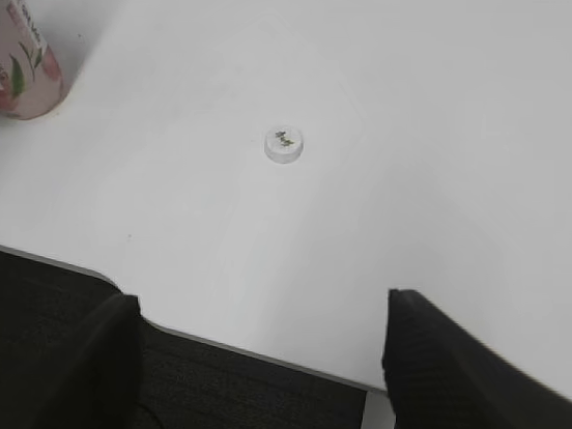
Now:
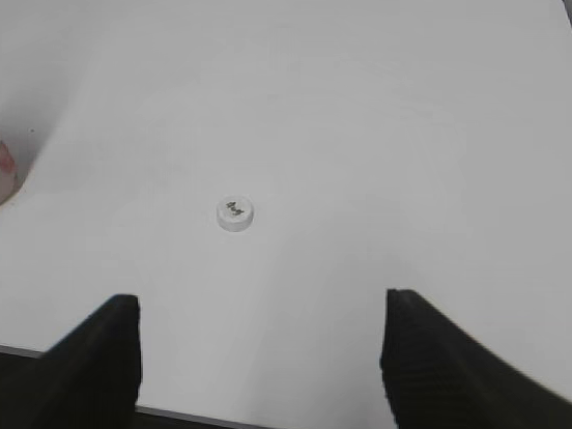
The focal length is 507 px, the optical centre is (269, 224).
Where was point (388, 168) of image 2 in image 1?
[454, 107]
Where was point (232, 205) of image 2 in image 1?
[281, 135]
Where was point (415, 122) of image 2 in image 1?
[492, 57]
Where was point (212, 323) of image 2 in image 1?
[250, 257]
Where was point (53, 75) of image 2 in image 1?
out of view
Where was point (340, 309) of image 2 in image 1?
[383, 256]
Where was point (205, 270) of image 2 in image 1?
[247, 202]
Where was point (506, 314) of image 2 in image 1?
[562, 279]
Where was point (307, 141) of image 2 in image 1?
[368, 69]
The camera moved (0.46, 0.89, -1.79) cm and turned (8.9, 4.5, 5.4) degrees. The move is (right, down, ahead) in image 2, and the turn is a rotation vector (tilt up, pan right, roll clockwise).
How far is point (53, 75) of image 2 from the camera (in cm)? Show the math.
In image 1: out of view, so can't triangulate
Depth by eye ≈ 51.8 cm
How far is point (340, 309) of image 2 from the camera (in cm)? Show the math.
In image 1: (383, 256)
Lens distortion: small
Without the rotation = (383, 256) rotated by (-8.9, -4.5, -5.4) degrees = (350, 326)
Parallax in y = 326 − 309 = 17 px
Pixels from centre = 326 − 224 = 102 px
Depth = (focal length × move down − pixels from centre × move ahead) ÷ parallax = (507 × 0.89 − 102 × (-1.79)) ÷ 17 = (451.23 − (-182.58)) ÷ 17 = 633.81 ÷ 17 = 37.3 cm
